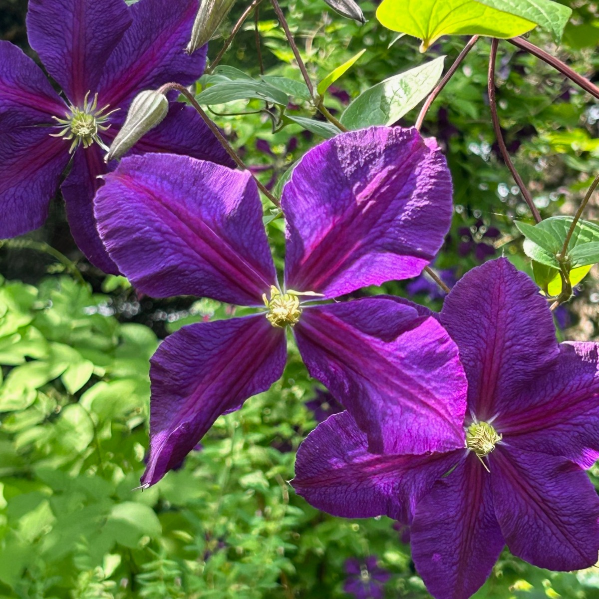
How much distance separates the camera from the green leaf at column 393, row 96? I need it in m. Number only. 0.360
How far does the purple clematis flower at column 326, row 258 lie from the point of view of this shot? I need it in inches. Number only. 12.5
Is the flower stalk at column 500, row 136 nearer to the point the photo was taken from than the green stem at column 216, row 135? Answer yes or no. No.
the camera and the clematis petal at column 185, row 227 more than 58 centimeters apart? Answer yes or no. No.
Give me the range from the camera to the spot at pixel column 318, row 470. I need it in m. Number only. 0.329
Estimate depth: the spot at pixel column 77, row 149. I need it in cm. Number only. 37.0
